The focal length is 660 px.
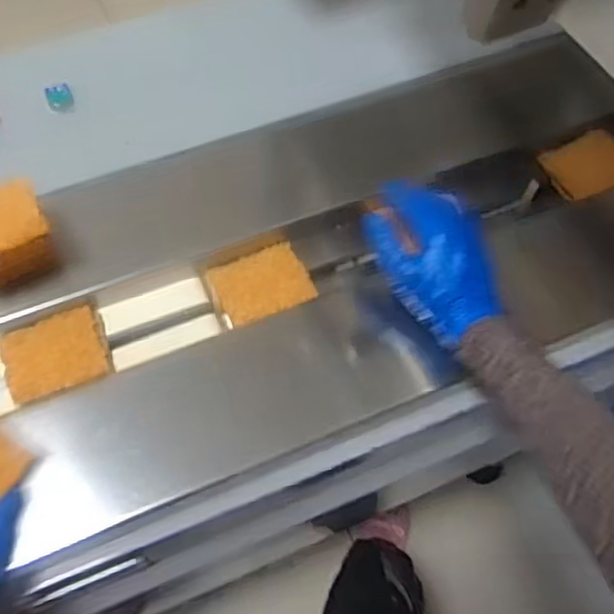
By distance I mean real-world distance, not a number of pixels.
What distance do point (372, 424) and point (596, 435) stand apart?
213 mm

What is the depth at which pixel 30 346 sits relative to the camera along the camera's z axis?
58.6cm

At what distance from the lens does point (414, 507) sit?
138.8 cm

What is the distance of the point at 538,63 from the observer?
810 millimetres

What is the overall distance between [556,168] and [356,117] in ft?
1.031

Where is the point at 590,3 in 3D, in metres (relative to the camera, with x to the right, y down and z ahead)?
(0.173, -0.190, 0.416)

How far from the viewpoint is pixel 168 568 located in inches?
28.38

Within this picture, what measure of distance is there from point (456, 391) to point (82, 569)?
1.193 feet

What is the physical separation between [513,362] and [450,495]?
916mm

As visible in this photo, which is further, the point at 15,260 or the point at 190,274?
the point at 190,274

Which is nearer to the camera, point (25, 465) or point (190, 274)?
point (25, 465)

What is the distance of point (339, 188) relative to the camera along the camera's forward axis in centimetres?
101.2

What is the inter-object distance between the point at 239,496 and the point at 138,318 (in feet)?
0.618

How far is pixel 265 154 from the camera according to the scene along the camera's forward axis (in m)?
1.010

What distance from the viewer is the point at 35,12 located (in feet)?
6.475

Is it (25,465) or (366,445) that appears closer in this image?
(25,465)

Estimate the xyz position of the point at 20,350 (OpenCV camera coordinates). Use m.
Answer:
(-0.262, 0.037, 0.582)

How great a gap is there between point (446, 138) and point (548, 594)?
859mm

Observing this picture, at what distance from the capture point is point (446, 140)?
2.999 feet

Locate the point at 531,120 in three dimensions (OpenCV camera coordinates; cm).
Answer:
(27.6, -23.9, 85.0)

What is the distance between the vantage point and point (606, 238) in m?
0.917
